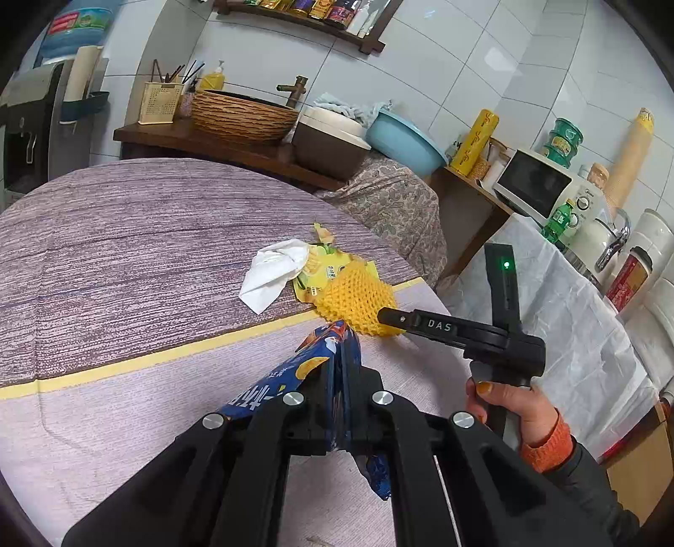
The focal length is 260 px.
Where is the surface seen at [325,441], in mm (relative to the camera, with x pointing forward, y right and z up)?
(64, -3, -45)

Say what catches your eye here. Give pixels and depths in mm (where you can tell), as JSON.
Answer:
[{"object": "crumpled blue snack wrapper", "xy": [286, 378], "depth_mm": 98}, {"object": "wooden counter", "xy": [177, 139], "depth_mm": 555}, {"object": "cloth-covered mound", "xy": [391, 202], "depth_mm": 792}, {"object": "net", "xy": [358, 294]}, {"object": "purple tablecloth", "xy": [105, 252]}, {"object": "white-draped counter", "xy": [568, 316]}]

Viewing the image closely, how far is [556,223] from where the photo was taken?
544mm

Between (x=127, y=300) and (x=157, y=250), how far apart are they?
0.08m

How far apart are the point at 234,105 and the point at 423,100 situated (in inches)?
34.58

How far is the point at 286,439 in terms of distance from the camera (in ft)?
0.21

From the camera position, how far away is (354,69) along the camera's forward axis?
2.742ft

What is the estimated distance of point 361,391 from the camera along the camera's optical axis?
3.28 inches

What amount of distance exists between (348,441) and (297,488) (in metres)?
0.12

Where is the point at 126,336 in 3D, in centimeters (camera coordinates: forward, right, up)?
(15.3, -17.1, -4.4)

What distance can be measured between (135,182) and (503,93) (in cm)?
162.2

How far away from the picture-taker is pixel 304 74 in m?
0.83

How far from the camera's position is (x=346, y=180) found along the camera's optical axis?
29.29 inches

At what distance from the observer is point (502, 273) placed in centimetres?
19.1

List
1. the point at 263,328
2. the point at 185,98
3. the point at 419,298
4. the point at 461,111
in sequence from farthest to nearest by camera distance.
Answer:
1. the point at 461,111
2. the point at 185,98
3. the point at 419,298
4. the point at 263,328

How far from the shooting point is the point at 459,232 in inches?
44.74

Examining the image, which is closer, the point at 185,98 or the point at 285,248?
the point at 285,248

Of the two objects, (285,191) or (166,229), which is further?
(285,191)
